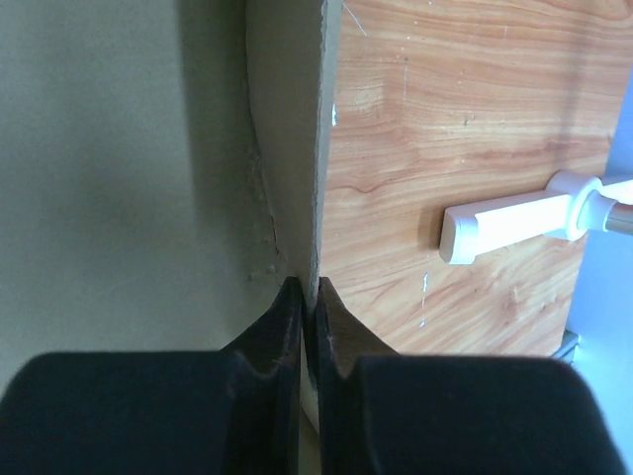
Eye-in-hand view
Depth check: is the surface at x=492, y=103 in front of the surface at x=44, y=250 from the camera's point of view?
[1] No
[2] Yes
[1]
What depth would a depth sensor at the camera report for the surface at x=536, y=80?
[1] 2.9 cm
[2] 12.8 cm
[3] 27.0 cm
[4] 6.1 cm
[3]
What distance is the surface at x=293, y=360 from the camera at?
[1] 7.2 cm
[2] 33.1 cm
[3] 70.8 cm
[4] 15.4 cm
[1]
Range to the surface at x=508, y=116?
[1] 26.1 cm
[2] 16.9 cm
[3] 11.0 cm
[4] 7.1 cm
[1]
